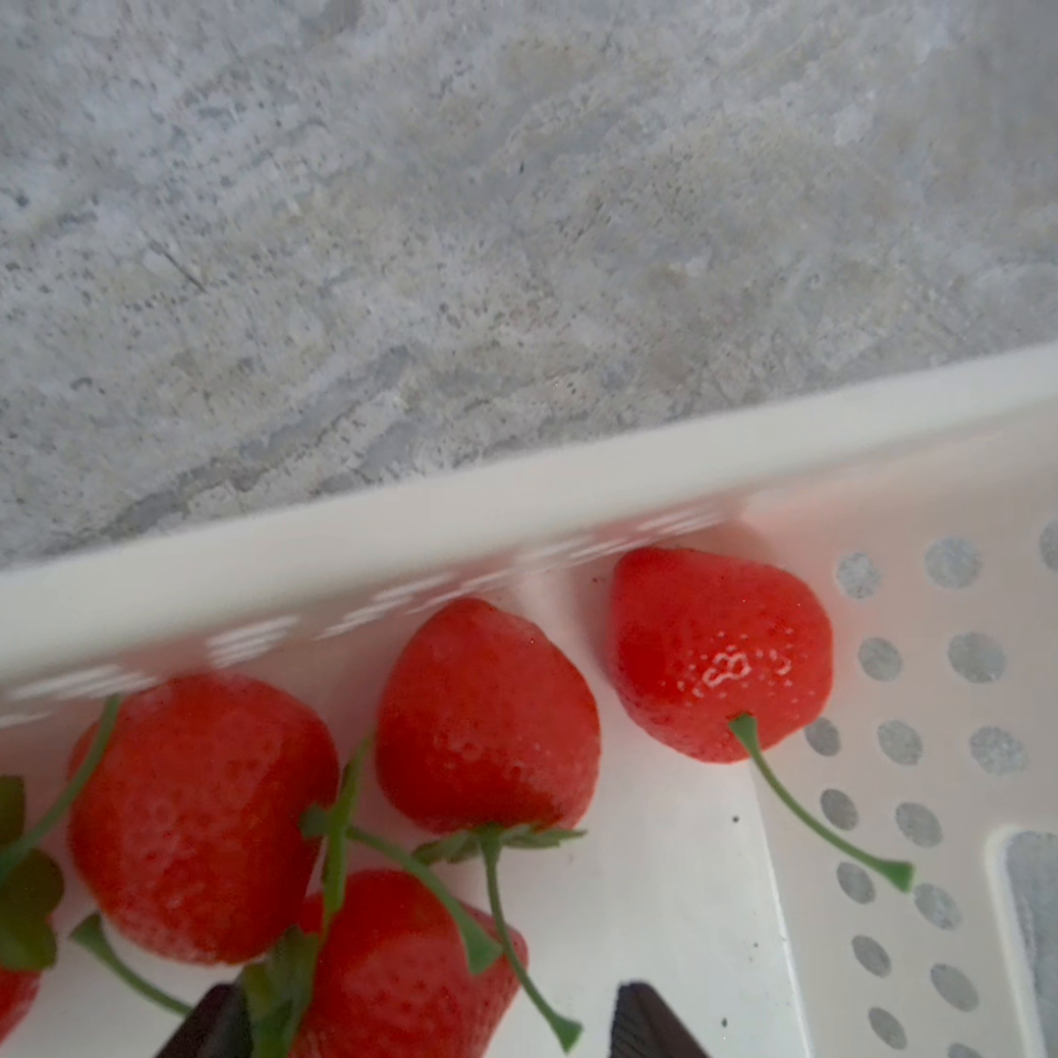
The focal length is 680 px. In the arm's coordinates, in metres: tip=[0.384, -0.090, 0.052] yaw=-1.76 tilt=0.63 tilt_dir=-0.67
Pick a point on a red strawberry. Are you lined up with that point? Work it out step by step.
Red strawberry: pixel (195, 854)
Spot straight below the gripper: (430, 1004)
Offset right in the picture ≈ -0.031 m
Offset up in the picture ≈ 0.020 m
Picture right, in the arm's axes = (cos(yaw), sin(yaw)) = (cos(-1.76), sin(-1.76)) = (-0.188, -0.982)
Picture up, in the arm's axes = (-sin(yaw), cos(yaw)) = (0.982, -0.188)
Move = offset right × picture right + offset up × picture up = -0.031 × (-0.188, -0.982) + 0.020 × (0.982, -0.188) = (0.025, 0.027) m
Target = tip + move = (0.384, -0.090) + (0.025, 0.027) = (0.409, -0.063) m
Length of the move = √(0.025² + 0.027²) = 0.037 m
Lined up (within 0.02 m)? 0.037 ≥ 0.02, so no
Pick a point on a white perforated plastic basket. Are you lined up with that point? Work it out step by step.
White perforated plastic basket: pixel (1015, 511)
Spot straight below the gripper: (430, 1004)
Offset right in the picture ≈ 0.077 m
Offset up in the picture ≈ 0.064 m
Picture right, in the arm's axes = (cos(yaw), sin(yaw)) = (cos(-1.76), sin(-1.76)) = (-0.188, -0.982)
Picture up, in the arm's axes = (-sin(yaw), cos(yaw)) = (0.982, -0.188)
Move = offset right × picture right + offset up × picture up = 0.077 × (-0.188, -0.982) + 0.064 × (0.982, -0.188) = (0.048, -0.088) m
Target = tip + move = (0.384, -0.090) + (0.048, -0.088) = (0.432, -0.178) m
Length of the move = √(0.048² + (-0.088)²) = 0.100 m
Lined up (within 0.02 m)? 0.100 ≥ 0.02, so no
